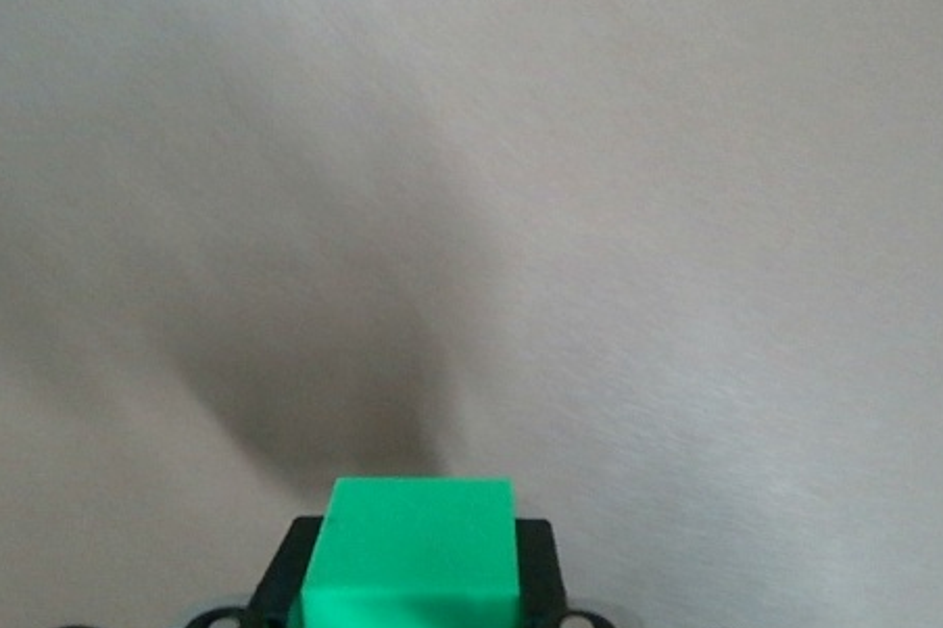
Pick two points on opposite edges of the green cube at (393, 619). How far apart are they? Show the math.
True span ≈ 3.5 cm
Edges: (303, 619), (520, 619)
Span in pixels = 520 − 303 = 217 px
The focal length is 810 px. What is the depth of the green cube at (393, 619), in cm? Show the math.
Depth = focal length × true span ÷ span in pixels = 810 × 3.5 ÷ 217 = 13.1 cm
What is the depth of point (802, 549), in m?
0.21
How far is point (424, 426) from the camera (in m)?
0.20
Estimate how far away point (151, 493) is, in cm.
19.9
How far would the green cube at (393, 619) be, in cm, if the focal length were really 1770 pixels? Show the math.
Depth = focal length × true span ÷ span in pixels = 1770 × 3.5 ÷ 217 = 28.5 cm
